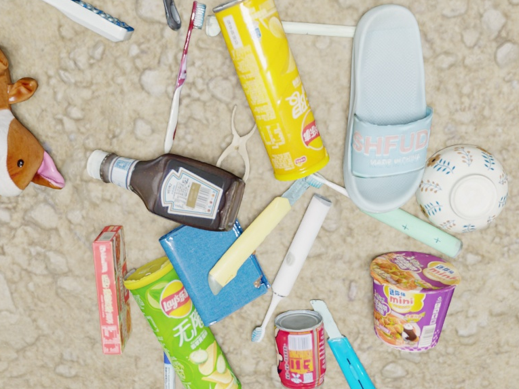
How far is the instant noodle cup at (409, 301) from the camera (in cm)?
79.7
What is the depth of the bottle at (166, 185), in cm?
76.1
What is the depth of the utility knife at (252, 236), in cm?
78.4
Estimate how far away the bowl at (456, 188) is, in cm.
77.5
